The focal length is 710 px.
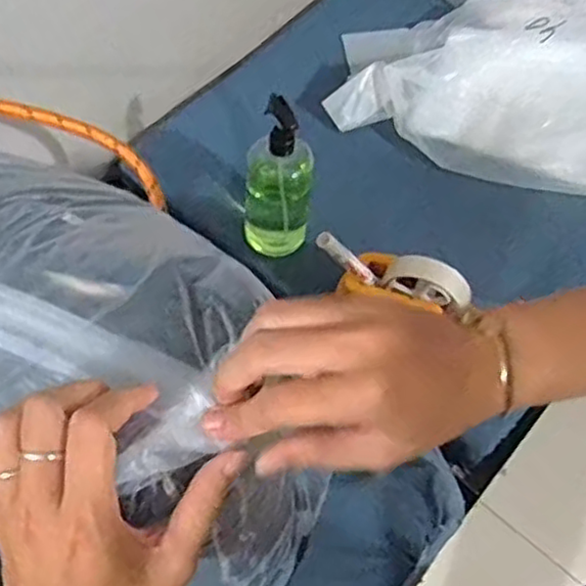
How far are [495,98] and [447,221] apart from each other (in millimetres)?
171

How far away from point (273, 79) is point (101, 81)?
262 millimetres

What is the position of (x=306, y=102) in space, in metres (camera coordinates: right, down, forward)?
(0.018, -0.259, 0.959)

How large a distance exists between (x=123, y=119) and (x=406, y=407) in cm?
71.0

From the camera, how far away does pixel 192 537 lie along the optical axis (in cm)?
31.3

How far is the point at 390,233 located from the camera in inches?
38.72

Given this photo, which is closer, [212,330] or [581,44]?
[212,330]

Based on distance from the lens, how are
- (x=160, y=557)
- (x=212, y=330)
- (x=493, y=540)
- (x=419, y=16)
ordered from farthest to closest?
1. (x=493, y=540)
2. (x=419, y=16)
3. (x=212, y=330)
4. (x=160, y=557)

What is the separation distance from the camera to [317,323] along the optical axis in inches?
12.02

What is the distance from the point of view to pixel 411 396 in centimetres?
29.8

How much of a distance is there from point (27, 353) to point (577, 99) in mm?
764

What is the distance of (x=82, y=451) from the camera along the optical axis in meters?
0.286

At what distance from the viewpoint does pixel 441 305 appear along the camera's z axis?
0.696 metres

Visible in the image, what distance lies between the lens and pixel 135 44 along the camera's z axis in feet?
2.773

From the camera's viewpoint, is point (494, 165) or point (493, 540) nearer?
point (494, 165)

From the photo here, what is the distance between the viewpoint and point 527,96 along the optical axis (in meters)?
0.901

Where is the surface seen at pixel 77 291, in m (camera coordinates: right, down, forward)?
(-0.110, -0.001, 0.364)

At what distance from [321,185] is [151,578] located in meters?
0.735

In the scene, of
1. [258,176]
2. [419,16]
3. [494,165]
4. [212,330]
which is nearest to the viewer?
[212,330]

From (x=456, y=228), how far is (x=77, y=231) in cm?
65.6

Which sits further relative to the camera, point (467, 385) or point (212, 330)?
point (212, 330)

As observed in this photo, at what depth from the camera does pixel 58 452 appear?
0.954 ft

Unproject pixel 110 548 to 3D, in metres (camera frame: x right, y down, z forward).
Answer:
(-0.072, 0.102, 0.286)
